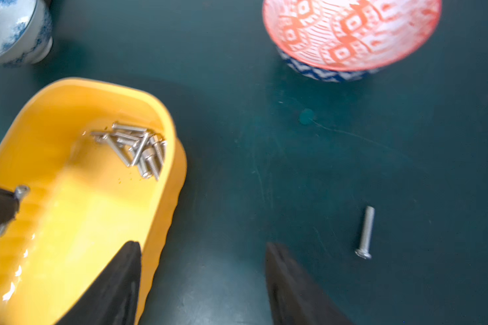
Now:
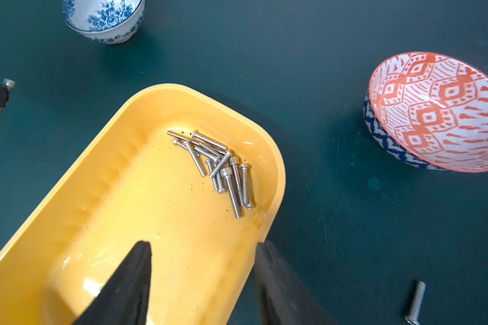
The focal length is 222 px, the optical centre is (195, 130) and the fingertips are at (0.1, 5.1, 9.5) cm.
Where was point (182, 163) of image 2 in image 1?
[107, 159]
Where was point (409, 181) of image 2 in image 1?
[344, 100]
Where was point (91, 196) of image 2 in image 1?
[21, 221]
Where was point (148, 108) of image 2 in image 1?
[53, 114]
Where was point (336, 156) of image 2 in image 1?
[263, 100]
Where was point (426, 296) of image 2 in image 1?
[376, 222]
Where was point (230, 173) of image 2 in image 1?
[152, 153]
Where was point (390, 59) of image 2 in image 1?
out of view
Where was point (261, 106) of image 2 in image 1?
[180, 76]
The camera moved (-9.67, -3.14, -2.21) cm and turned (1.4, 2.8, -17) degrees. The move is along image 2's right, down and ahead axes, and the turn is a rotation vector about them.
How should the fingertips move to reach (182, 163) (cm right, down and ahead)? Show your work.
Same point in image 1: (107, 159)
Lens distortion: small
Corrected for the turn = (107, 159) rotated by (-1.4, -2.8, 17) degrees = (89, 136)
Shift in x = 89 - 182 = -93 px
Pixels from centre = 89 - 195 = -106 px
Depth = (focal length * move right - pixels from centre * move ahead) / shift = (222 * (-9.67) - (-106) * (-2.21)) / (-93) = (-2146.74 - 234.26) / (-93) = -2381 / (-93) = 25.6 cm
Right of the camera: about -1.6 cm
Down from the camera: about 3.6 cm
From the fingertips = (right, down, depth) - fingertips = (-1.6, 3.6, 25.6) - (0.1, 5.1, 9.5) = (-1.7, -1.5, 16.1) cm
Between the fingers? no
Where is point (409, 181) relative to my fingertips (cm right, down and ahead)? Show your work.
Same point in image 1: (344, 100)
Lens distortion: small
Corrected for the turn = (344, 100) rotated by (-1.4, -2.8, 17) degrees = (330, 148)
Shift in x = 330 - 409 = -79 px
Pixels from centre = 330 - 195 = 135 px
Depth = (focal length * move right - pixels from centre * move ahead) / shift = (222 * (-9.67) - 135 * (-2.21)) / (-79) = (-2146.74 - (-298.35)) / (-79) = -1848.39 / (-79) = 23.4 cm
Right of the camera: about 22.5 cm
Down from the camera: about 5.1 cm
From the fingertips = (right, down, depth) - fingertips = (22.5, 5.1, 23.4) - (0.1, 5.1, 9.5) = (22.4, 0.0, 13.9) cm
Between the fingers? no
